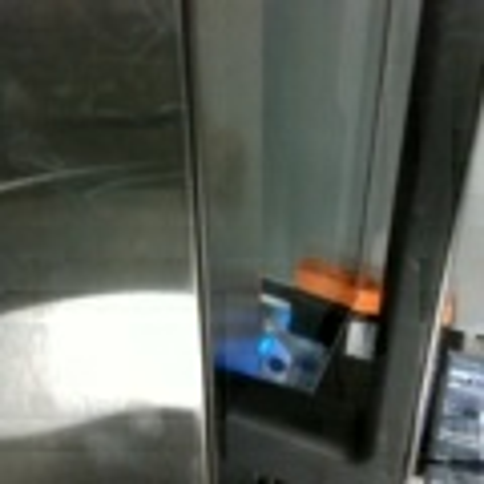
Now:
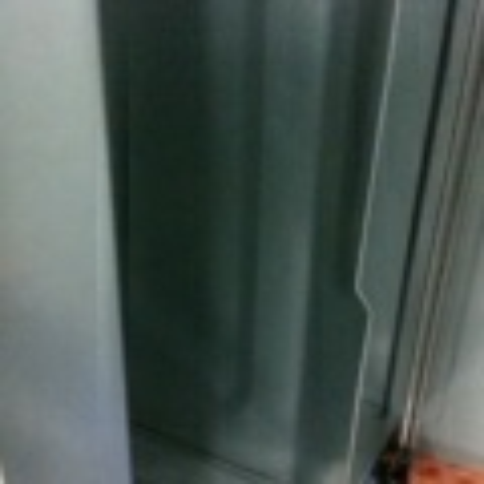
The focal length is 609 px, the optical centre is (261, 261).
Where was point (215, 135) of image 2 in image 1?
out of view
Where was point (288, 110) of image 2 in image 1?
out of view
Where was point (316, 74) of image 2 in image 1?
out of view
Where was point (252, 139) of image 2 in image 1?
out of view
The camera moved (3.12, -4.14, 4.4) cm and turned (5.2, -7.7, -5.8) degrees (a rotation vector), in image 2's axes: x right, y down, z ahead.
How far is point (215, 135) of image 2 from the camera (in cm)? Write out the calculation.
Match in image 1: out of view, so can't triangulate
Estimated depth ≈ 18.9 cm
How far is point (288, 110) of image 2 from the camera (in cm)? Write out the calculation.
Match in image 1: out of view, so can't triangulate
Estimated depth ≈ 17.5 cm
